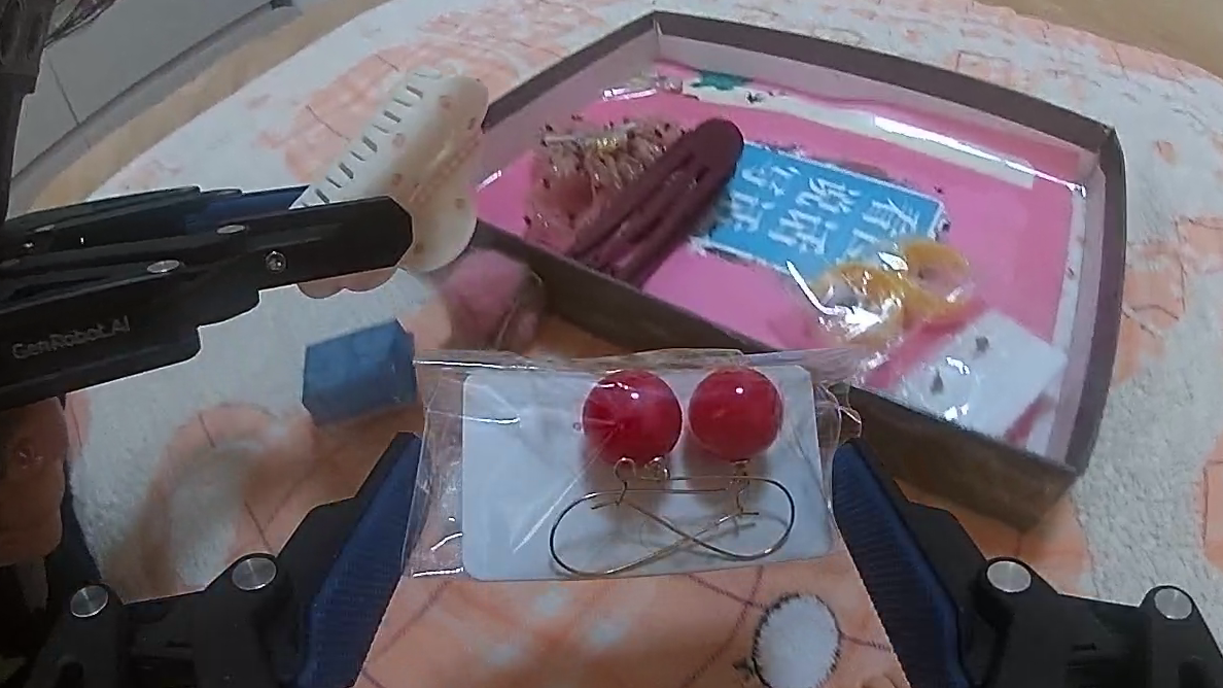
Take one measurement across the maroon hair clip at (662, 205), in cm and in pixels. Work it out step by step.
Physical span ~ 3.6 cm
Opposite edges: (636, 177), (692, 236)
Apparent span = sqrt((692 - 636)**2 + (236 - 177)**2) = 81 px
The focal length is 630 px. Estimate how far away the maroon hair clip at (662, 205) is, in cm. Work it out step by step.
Distance from the camera = focal length * physical span / apparent span = 630 * 3.6 / 81 = 28.0 cm
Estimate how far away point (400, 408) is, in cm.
21.7
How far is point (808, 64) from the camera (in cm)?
35.9
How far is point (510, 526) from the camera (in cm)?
10.2
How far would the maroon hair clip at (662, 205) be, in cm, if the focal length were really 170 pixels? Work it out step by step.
Distance from the camera = focal length * physical span / apparent span = 170 * 3.6 / 81 = 7.6 cm
